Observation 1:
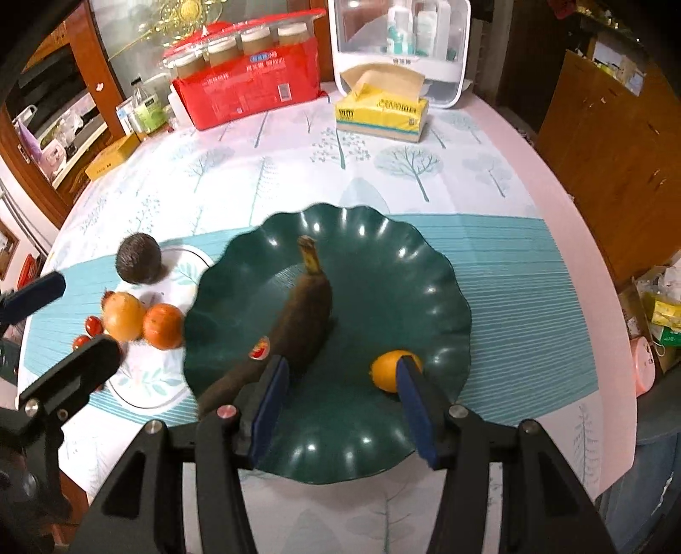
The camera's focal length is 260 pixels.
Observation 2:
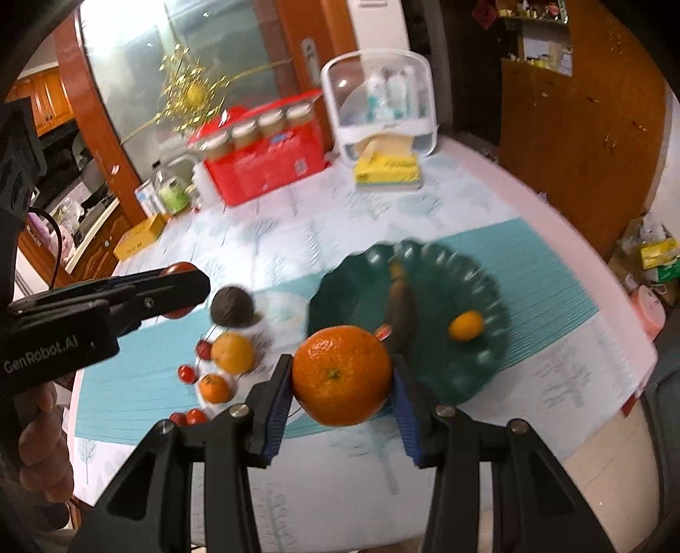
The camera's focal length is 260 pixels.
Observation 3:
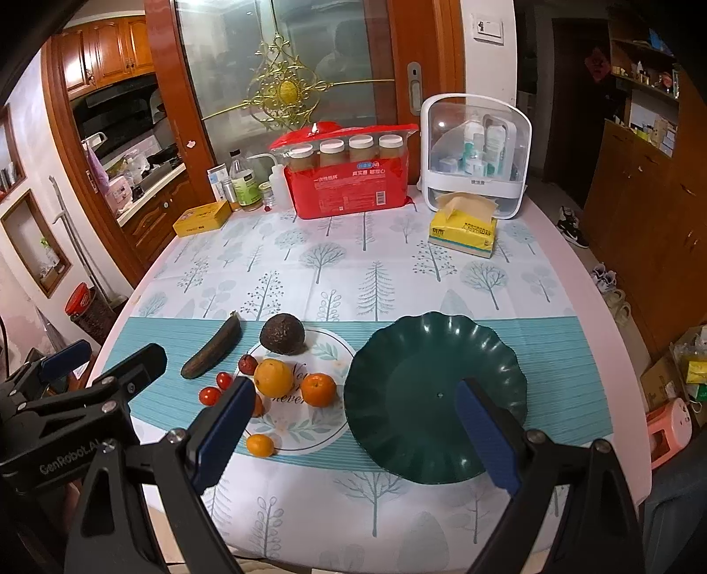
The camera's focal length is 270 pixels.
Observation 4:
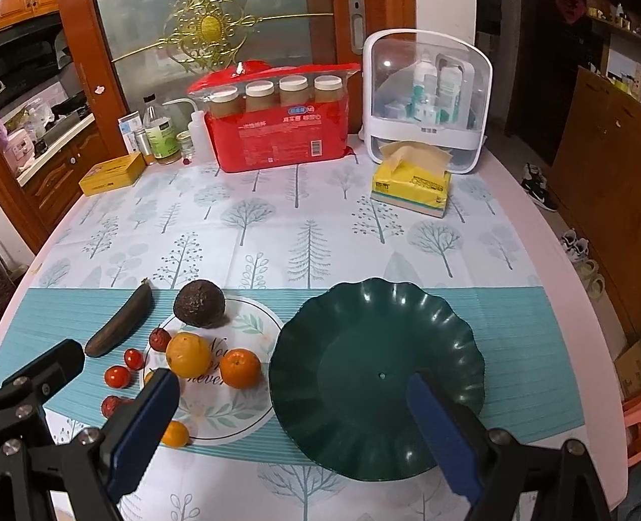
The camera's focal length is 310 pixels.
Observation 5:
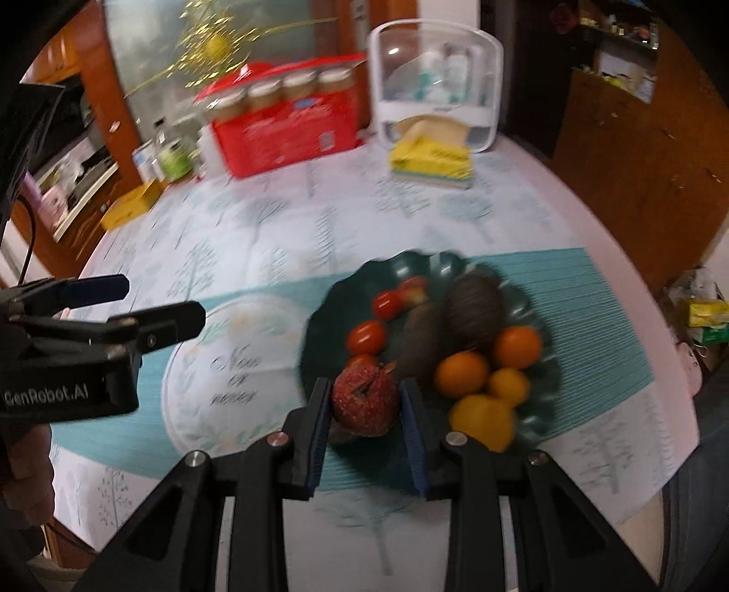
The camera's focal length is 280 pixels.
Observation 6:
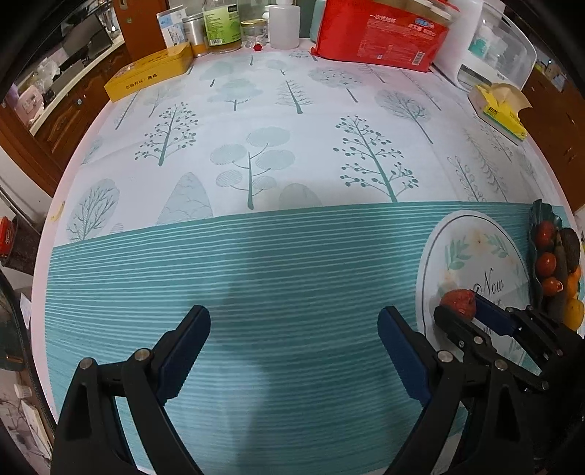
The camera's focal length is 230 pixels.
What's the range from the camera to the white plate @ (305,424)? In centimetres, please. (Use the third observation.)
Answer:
32.3 cm
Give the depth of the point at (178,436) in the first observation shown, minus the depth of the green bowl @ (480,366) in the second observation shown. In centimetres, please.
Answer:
-16.7 cm
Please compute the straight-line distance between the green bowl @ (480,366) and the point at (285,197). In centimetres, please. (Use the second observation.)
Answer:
52.2 cm
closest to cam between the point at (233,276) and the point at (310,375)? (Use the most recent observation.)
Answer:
The point at (310,375)
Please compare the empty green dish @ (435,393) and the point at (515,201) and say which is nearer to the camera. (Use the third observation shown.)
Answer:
The empty green dish @ (435,393)
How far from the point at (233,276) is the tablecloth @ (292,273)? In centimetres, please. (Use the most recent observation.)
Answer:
4.3 cm
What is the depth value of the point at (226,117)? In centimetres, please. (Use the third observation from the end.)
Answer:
52.3 cm
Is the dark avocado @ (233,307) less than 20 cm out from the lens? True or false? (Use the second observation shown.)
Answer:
False
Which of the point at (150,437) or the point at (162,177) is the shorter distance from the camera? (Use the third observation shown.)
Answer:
The point at (150,437)
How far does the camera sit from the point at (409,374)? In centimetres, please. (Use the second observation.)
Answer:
10.0 cm
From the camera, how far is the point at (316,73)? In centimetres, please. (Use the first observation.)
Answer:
38.2 cm
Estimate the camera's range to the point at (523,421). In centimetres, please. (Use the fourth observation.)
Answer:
26.6 cm
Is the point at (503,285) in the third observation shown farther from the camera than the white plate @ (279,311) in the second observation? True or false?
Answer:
True
